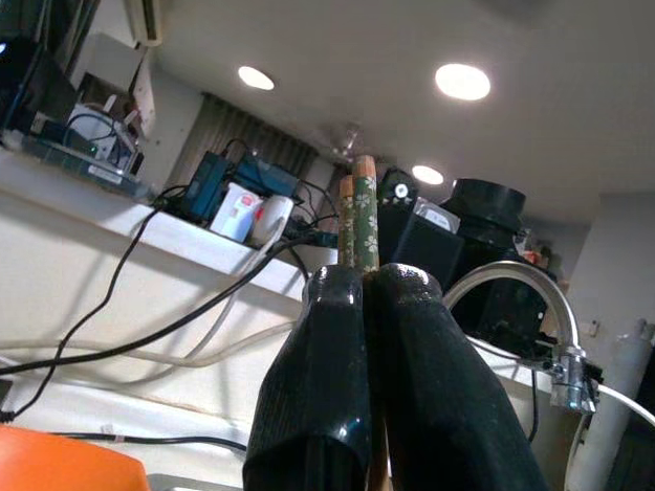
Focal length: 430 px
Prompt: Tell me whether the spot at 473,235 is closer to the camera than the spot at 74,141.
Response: No.

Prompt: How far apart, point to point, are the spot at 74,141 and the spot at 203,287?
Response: 245 millimeters.

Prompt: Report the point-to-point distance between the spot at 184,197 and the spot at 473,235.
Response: 492 millimeters.

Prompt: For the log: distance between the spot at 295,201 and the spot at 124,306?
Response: 244 millimeters.

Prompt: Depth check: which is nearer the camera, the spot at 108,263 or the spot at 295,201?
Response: The spot at 108,263.

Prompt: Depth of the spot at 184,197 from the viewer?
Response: 506 millimeters.

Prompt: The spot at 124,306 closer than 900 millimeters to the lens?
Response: Yes.

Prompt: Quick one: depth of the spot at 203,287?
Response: 490 millimeters.

